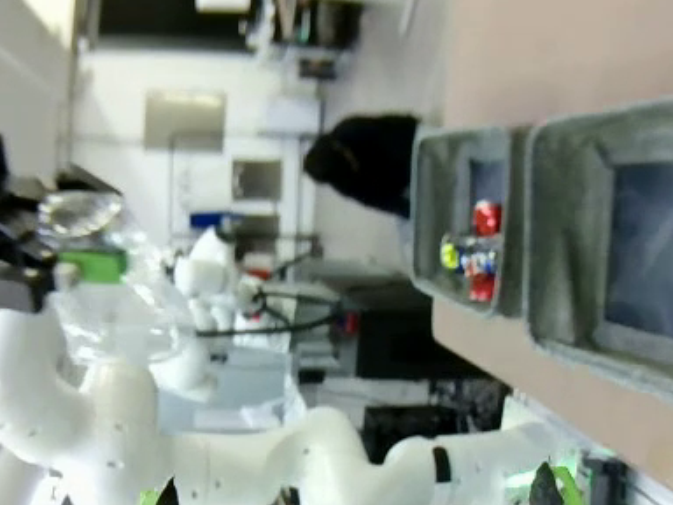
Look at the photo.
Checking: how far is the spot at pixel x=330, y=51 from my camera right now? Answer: The camera is 5.39 m from the spot at pixel x=330, y=51.
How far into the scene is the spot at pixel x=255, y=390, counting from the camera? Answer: The camera is 2.99 m from the spot at pixel x=255, y=390.
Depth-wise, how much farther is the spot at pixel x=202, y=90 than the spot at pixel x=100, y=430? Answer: 5.24 m, approximately.
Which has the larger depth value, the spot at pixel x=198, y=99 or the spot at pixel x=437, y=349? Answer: I think the spot at pixel x=198, y=99.
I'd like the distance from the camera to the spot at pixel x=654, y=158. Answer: 0.53 m.
